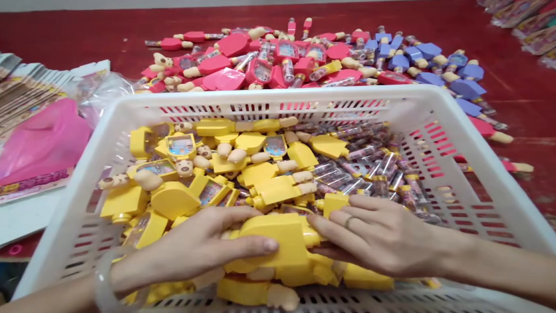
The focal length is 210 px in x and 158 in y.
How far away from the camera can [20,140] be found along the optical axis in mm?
470

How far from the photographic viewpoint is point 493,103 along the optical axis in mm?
617

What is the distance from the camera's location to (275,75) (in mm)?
410

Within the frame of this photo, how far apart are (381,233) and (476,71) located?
766 millimetres

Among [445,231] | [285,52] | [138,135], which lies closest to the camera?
[445,231]

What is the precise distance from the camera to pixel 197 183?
0.369 meters

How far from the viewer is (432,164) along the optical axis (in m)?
0.443

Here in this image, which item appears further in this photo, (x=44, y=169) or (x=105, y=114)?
(x=44, y=169)

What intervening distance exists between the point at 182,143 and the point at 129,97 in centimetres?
14.6

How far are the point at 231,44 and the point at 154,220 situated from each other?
0.471 m

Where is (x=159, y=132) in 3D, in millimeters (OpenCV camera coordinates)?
(-257, -68, 430)

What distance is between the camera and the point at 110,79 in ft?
1.751

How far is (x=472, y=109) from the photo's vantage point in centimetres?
57.8

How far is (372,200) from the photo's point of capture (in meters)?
0.234

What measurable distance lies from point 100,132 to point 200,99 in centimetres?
17.7

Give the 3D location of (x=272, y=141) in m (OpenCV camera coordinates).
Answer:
(-0.013, -0.047, 0.481)

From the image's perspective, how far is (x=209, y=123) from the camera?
0.416m

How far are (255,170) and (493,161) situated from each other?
0.360 meters

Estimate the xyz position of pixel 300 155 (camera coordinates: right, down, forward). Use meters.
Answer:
(0.046, -0.004, 0.446)

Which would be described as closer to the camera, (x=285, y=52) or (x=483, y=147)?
(x=483, y=147)

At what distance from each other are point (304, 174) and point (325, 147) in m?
0.100

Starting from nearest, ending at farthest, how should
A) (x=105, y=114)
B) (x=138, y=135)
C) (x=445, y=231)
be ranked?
1. (x=445, y=231)
2. (x=105, y=114)
3. (x=138, y=135)

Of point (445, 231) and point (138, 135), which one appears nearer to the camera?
point (445, 231)
